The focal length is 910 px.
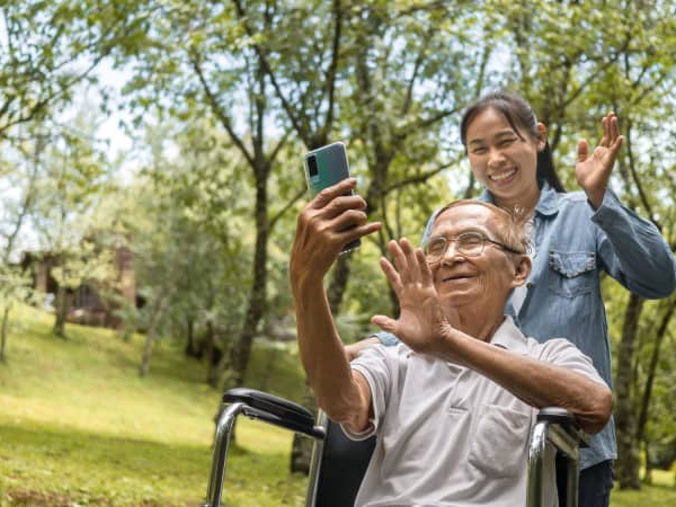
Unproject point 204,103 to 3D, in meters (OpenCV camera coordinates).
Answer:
(-1.75, -1.97, 11.97)

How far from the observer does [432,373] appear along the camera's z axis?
7.66ft

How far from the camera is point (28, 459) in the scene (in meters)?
9.89

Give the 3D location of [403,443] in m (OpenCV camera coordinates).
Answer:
(0.16, 0.47, 2.25)

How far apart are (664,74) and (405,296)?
8838mm

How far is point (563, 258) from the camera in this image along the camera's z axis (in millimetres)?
2658

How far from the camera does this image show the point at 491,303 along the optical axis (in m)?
2.32

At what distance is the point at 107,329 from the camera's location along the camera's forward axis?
3623cm

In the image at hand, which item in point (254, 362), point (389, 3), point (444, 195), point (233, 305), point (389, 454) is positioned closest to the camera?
point (389, 454)

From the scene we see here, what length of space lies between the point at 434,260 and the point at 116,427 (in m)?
19.2

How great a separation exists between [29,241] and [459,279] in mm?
25753

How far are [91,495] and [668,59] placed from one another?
266 inches

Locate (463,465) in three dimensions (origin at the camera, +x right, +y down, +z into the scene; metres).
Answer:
(0.29, 0.50, 2.14)

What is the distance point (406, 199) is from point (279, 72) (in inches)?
193

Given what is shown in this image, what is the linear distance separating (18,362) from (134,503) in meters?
20.9

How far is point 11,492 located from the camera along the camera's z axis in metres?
6.73

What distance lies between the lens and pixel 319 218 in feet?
5.55

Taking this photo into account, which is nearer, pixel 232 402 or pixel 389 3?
pixel 232 402

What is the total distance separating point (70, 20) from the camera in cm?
943

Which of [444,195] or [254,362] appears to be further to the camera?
[254,362]

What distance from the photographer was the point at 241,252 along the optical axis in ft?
85.1

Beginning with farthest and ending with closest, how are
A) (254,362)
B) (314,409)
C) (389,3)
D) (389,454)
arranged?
(254,362)
(314,409)
(389,3)
(389,454)

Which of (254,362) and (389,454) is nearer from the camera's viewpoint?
(389,454)
